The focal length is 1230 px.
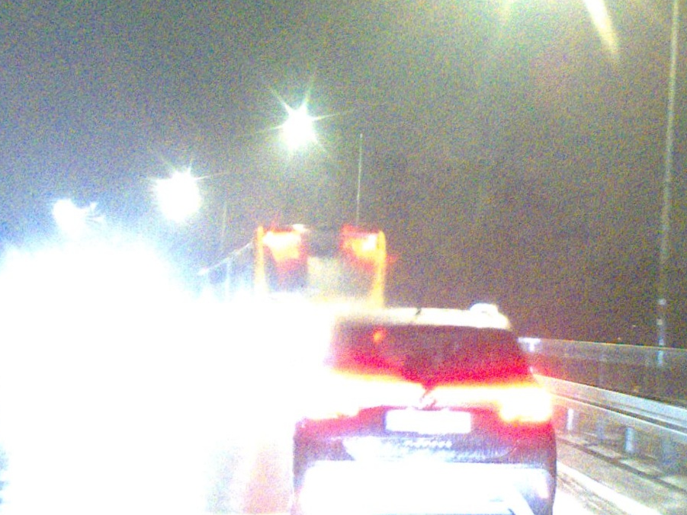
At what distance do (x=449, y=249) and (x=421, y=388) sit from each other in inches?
30.3

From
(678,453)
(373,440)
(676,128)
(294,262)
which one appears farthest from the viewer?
(294,262)

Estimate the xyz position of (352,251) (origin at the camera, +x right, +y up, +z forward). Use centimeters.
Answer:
(17, 12, 2278)

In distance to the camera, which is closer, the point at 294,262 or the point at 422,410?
the point at 422,410

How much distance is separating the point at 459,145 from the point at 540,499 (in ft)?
6.49

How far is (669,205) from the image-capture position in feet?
69.6

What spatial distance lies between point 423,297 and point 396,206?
0.54 metres

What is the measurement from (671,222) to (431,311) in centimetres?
1503

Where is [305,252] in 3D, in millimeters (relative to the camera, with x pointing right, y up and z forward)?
(-683, 83, 22620)

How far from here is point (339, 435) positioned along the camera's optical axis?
697 cm

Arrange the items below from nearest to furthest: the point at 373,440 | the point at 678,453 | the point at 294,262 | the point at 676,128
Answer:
1. the point at 373,440
2. the point at 678,453
3. the point at 676,128
4. the point at 294,262

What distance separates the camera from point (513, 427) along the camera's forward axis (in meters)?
6.99

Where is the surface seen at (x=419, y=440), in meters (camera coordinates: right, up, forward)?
(0.43, -0.99, 6.93)

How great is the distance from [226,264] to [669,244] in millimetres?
12374

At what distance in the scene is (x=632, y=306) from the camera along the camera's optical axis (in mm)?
49757

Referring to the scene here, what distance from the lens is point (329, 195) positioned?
57822 mm

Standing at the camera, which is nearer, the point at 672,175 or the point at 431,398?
the point at 431,398

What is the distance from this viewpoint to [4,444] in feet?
48.3

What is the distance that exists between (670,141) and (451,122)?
15166mm

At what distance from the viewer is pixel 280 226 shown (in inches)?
883

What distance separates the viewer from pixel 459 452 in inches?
273

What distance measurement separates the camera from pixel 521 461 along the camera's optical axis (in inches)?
272

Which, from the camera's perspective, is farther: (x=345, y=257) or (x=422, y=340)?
(x=345, y=257)
